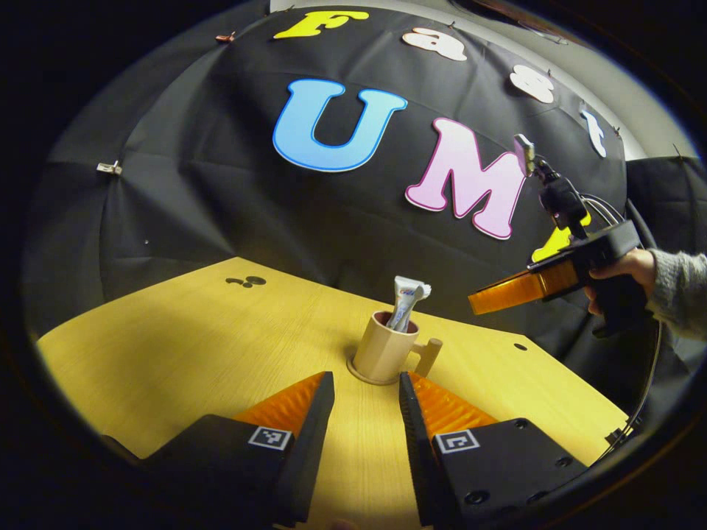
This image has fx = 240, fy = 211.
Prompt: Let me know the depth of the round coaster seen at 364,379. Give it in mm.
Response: around 323 millimetres

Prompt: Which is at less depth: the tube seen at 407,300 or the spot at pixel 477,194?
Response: the tube seen at 407,300

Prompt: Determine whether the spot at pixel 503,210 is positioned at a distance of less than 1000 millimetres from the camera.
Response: yes

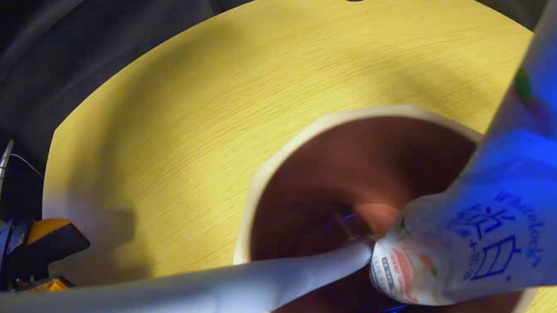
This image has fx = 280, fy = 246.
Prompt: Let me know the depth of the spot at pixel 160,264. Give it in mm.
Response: around 197 millimetres

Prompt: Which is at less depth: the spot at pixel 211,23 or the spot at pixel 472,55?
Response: the spot at pixel 472,55

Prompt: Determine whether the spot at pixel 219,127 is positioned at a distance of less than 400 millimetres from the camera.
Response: yes

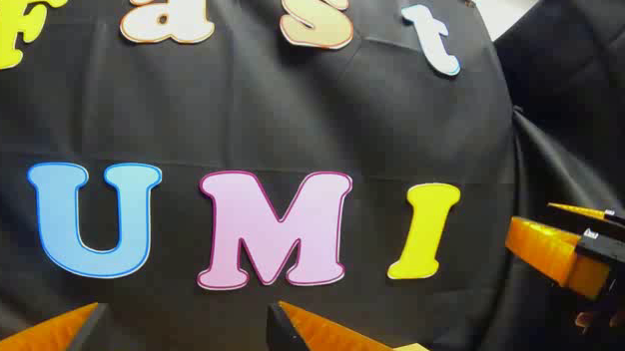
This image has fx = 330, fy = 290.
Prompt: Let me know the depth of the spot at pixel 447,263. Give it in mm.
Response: around 884 millimetres

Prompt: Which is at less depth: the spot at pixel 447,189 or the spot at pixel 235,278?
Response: the spot at pixel 235,278

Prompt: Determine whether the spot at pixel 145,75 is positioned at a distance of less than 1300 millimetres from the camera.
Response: yes

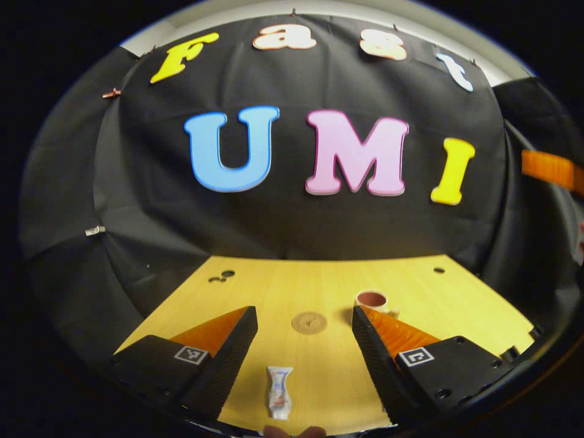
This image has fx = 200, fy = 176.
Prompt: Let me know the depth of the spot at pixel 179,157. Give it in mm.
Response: around 574 millimetres

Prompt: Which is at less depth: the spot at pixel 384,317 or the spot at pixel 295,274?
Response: the spot at pixel 384,317

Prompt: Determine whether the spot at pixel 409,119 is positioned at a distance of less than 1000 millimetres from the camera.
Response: yes

